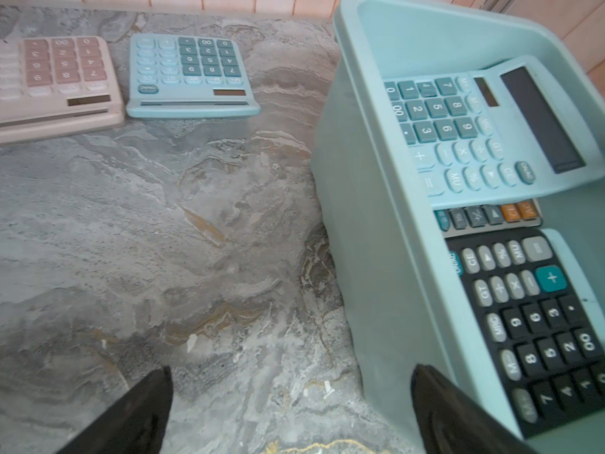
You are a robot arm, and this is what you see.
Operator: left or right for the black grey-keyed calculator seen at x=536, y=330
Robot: Confirmed: right.
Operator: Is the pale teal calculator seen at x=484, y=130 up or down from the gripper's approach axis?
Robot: To aim directly at the pale teal calculator seen at x=484, y=130, the end effector must shift, in its own frame, up.
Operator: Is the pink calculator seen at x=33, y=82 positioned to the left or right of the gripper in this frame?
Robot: Hmm, left.
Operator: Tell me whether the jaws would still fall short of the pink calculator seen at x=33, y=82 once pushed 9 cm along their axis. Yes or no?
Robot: Yes.
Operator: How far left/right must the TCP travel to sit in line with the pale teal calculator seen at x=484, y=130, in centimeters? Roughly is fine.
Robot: It's 14 cm to the right.
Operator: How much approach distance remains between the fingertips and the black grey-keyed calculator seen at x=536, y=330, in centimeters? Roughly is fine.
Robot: The black grey-keyed calculator seen at x=536, y=330: 6 cm.
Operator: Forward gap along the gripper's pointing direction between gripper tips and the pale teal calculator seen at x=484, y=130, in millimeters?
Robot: Roughly 138 mm.
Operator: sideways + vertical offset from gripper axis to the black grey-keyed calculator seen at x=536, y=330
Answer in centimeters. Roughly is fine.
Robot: Move 16 cm to the right and 4 cm down.
